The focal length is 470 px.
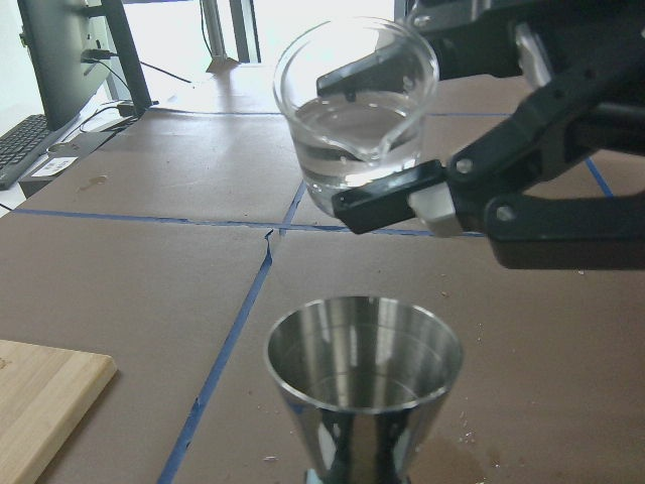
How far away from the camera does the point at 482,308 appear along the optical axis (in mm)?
441

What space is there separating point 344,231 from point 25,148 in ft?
2.985

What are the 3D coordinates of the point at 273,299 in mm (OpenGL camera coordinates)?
(-50, -55, -469)

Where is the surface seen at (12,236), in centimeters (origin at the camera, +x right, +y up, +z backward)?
(-40.1, 1.1, -60.3)

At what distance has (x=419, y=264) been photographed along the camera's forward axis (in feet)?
1.642

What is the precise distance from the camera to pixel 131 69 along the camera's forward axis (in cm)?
102.0

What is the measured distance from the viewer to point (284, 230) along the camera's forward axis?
0.575m

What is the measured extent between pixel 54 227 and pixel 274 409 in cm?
43.2

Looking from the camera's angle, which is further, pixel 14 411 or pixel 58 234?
pixel 58 234

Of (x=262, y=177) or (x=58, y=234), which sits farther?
(x=262, y=177)

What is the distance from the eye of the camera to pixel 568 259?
0.418ft

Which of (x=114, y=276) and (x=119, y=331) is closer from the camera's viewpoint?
(x=119, y=331)

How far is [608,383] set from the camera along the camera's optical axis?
0.362 m

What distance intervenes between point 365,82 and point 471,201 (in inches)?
2.11

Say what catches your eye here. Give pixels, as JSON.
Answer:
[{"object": "steel jigger", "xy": [362, 373]}, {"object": "small clear tumbler", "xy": [354, 110]}]

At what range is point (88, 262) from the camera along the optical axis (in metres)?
0.544

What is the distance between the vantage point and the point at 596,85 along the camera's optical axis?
0.126 metres

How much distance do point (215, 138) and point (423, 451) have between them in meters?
0.666
